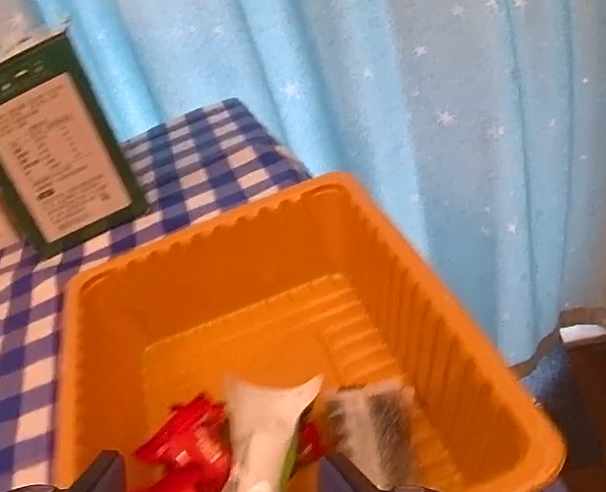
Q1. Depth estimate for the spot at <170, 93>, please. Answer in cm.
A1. Roughly 80.8 cm from the viewpoint.

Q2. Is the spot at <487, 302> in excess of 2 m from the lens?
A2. No

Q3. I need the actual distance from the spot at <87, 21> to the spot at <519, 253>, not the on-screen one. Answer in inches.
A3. Straight line: 31.8 in.

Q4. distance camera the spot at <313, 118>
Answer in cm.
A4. 90.6 cm, roughly.

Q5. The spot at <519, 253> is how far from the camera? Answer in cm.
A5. 99.4 cm, roughly.

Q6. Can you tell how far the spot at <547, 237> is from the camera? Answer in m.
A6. Roughly 1.031 m.

